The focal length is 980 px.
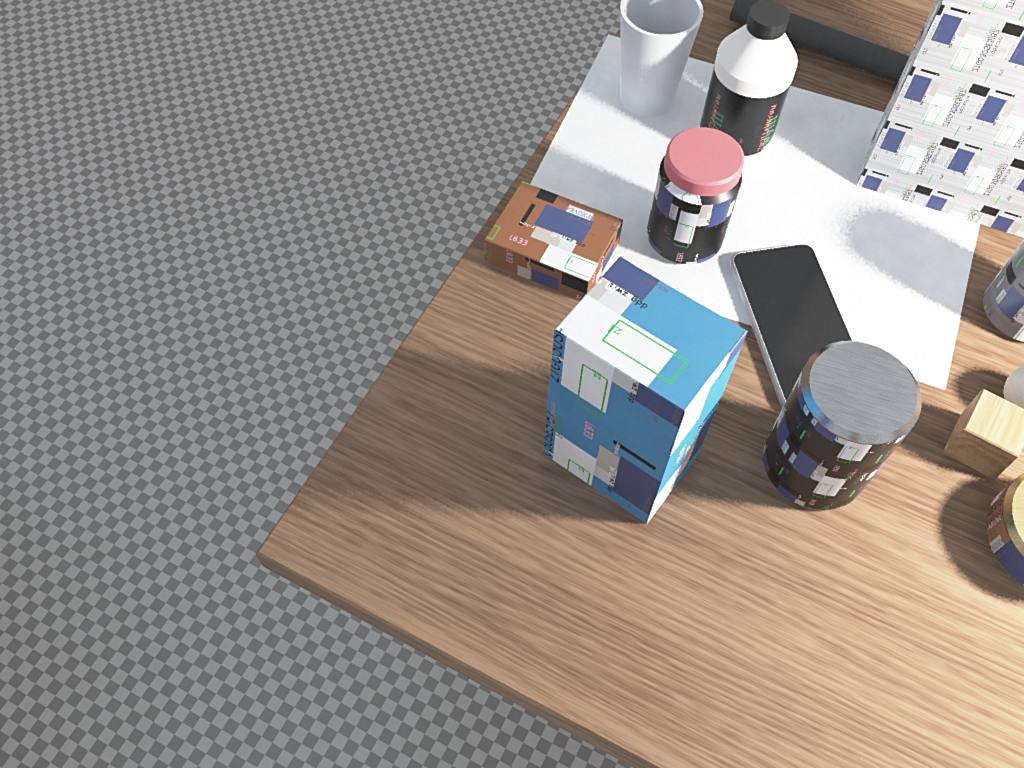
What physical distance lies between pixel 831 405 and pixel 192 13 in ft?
5.700

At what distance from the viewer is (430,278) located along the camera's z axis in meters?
1.613

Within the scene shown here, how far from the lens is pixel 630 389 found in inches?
21.81

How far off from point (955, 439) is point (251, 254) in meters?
1.234

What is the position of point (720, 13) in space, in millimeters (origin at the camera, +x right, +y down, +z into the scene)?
(200, -356, 938)

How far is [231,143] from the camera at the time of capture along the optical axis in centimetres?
175.8

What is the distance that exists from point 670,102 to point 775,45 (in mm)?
133

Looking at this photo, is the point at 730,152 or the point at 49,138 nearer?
the point at 730,152

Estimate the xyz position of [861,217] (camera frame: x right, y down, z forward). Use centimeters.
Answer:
(29.1, -13.9, 81.3)

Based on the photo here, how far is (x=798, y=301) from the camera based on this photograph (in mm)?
759

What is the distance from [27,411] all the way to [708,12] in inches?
44.93

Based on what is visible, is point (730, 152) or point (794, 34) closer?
point (730, 152)

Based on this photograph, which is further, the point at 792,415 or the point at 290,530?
the point at 290,530

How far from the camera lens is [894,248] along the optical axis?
0.797 meters

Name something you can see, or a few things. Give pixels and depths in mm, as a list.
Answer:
- jar (695, 195): 716 mm
- box (636, 386): 547 mm

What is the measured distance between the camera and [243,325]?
5.124ft

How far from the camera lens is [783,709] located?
612 millimetres

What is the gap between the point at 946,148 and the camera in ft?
2.503
